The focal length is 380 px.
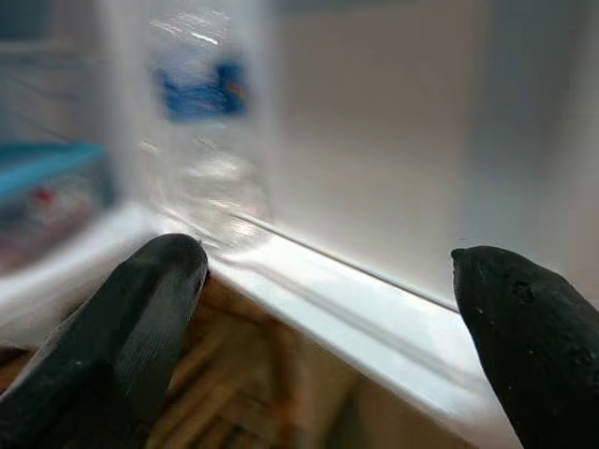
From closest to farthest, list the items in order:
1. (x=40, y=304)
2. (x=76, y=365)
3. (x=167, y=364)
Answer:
(x=76, y=365)
(x=167, y=364)
(x=40, y=304)

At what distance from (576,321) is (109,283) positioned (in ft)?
0.267

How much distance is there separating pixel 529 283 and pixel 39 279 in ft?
1.210

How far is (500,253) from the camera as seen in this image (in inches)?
3.45

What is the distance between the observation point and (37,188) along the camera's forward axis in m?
0.360

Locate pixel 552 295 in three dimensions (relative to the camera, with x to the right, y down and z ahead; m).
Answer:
(0.045, 0.013, 0.067)

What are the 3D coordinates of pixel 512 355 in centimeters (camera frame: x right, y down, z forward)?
(4.1, 2.6, 7.3)

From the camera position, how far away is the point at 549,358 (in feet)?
0.207

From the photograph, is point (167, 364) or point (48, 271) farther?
point (48, 271)

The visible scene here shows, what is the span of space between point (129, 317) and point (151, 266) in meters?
0.013

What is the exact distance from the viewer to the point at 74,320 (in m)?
0.063

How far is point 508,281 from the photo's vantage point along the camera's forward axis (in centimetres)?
7.6

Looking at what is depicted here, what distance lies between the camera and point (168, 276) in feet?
0.246

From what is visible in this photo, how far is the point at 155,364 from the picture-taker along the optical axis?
72 millimetres

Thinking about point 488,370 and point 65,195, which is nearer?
point 488,370

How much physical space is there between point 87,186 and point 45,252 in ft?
0.346

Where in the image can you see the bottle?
(201, 121)

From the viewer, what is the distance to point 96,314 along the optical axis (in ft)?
0.207
